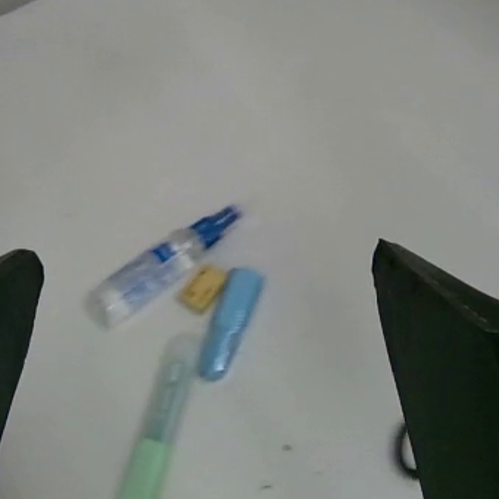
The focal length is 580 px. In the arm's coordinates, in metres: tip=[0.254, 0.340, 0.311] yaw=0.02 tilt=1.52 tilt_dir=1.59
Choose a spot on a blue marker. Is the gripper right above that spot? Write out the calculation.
Blue marker: pixel (239, 301)
Spot straight below the gripper: (242, 474)
Error right in the image ≈ 0.000 m
Error up in the image ≈ 0.112 m
Image right, in the arm's axes = (cos(yaw), sin(yaw)) = (cos(0.02), sin(0.02)) = (1.000, 0.020)
Image up, in the arm's axes = (-sin(yaw), cos(yaw)) = (-0.020, 1.000)
Move = error right × image right + error up × image up = 0.000 × (1.000, 0.020) + 0.112 × (-0.020, 1.000) = (-0.002, 0.112) m
Target = tip + move = (0.254, 0.340) + (-0.002, 0.112) = (0.252, 0.452) m
Distance to move = √((-0.002)² + 0.112²) = 0.112 m
Lined up (within 0.02 m)? 0.112 ≥ 0.02, so no
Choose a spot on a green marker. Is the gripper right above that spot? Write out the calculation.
Green marker: pixel (140, 492)
Spot straight below the gripper: (242, 474)
Error right in the image ≈ -0.064 m
Error up in the image ≈ -0.011 m
Image right, in the arm's axes = (cos(yaw), sin(yaw)) = (cos(0.02), sin(0.02)) = (1.000, 0.020)
Image up, in the arm's axes = (-sin(yaw), cos(yaw)) = (-0.020, 1.000)
Move = error right × image right + error up × image up = -0.064 × (1.000, 0.020) + (-0.011) × (-0.020, 1.000) = (-0.064, -0.012) m
Target = tip + move = (0.254, 0.340) + (-0.064, -0.012) = (0.190, 0.328) m
Distance to move = √((-0.064)² + (-0.012)²) = 0.065 m
Lined up (within 0.02 m)? 0.065 ≥ 0.02, so no
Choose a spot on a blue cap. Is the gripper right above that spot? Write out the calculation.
Blue cap: pixel (212, 227)
Spot straight below the gripper: (242, 474)
Error right in the image ≈ -0.019 m
Error up in the image ≈ 0.168 m
Image right, in the arm's axes = (cos(yaw), sin(yaw)) = (cos(0.02), sin(0.02)) = (1.000, 0.020)
Image up, in the arm's axes = (-sin(yaw), cos(yaw)) = (-0.020, 1.000)
Move = error right × image right + error up × image up = -0.019 × (1.000, 0.020) + 0.168 × (-0.020, 1.000) = (-0.022, 0.168) m
Target = tip + move = (0.254, 0.340) + (-0.022, 0.168) = (0.232, 0.508) m
Distance to move = √((-0.022)² + 0.168²) = 0.169 m
Lined up (within 0.02 m)? 0.169 ≥ 0.02, so no
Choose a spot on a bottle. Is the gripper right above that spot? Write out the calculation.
Bottle: pixel (143, 278)
Spot straight below the gripper: (242, 474)
Error right in the image ≈ -0.069 m
Error up in the image ≈ 0.125 m
Image right, in the arm's axes = (cos(yaw), sin(yaw)) = (cos(0.02), sin(0.02)) = (1.000, 0.020)
Image up, in the arm's axes = (-sin(yaw), cos(yaw)) = (-0.020, 1.000)
Move = error right × image right + error up × image up = -0.069 × (1.000, 0.020) + 0.125 × (-0.020, 1.000) = (-0.072, 0.124) m
Target = tip + move = (0.254, 0.340) + (-0.072, 0.124) = (0.182, 0.464) m
Distance to move = √((-0.072)² + 0.124²) = 0.143 m
Lined up (within 0.02 m)? 0.143 ≥ 0.02, so no
